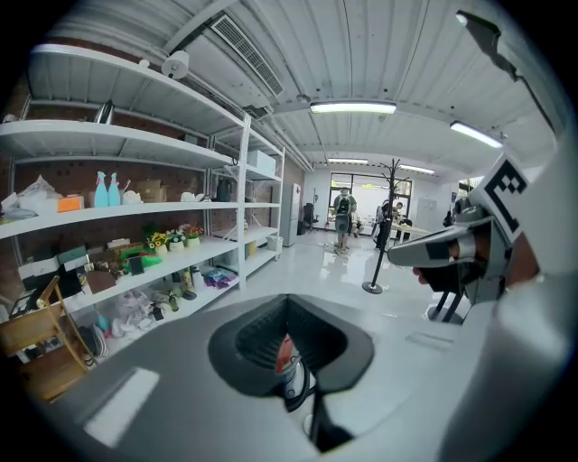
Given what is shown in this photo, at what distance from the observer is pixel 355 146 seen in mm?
3124

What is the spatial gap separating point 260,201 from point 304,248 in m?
1.48

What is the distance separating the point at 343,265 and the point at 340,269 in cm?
17.2

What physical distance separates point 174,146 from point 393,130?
3641mm

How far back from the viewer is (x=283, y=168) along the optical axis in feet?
6.72

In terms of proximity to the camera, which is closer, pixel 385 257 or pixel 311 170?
pixel 385 257

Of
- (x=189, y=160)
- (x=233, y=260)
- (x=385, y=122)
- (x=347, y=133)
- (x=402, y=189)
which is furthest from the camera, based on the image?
(x=402, y=189)

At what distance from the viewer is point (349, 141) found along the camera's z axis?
2989 millimetres

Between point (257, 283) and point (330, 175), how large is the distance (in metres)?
5.17

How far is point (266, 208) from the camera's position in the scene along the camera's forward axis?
10.027 feet

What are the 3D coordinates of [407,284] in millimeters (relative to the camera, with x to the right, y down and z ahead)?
(1857, 790, 1689)

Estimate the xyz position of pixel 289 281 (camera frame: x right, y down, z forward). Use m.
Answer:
(-0.012, 0.628, 1.789)

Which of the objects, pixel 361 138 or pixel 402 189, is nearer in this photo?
pixel 361 138

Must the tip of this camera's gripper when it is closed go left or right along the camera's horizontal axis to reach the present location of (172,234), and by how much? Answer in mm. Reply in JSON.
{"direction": "left", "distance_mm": 960}

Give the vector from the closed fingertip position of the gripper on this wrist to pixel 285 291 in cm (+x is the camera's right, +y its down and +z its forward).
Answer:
(-6.2, 62.3, 145.5)

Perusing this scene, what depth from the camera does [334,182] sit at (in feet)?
17.51

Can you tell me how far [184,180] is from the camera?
4.013 ft

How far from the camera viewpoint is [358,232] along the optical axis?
16.145ft

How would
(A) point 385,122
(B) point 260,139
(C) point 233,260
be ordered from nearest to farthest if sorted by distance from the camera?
(B) point 260,139 → (C) point 233,260 → (A) point 385,122

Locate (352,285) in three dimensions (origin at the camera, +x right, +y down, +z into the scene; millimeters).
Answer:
(864, 704, 1727)

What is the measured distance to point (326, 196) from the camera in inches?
213.36

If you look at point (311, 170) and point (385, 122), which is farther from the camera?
point (311, 170)

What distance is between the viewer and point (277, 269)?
82.76 inches

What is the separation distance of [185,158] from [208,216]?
789mm

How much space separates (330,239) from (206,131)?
13.150ft

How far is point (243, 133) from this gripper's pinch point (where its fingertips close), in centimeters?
151.9

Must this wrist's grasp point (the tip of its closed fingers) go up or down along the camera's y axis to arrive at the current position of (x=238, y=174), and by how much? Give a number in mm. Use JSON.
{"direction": "up", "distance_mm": 633}
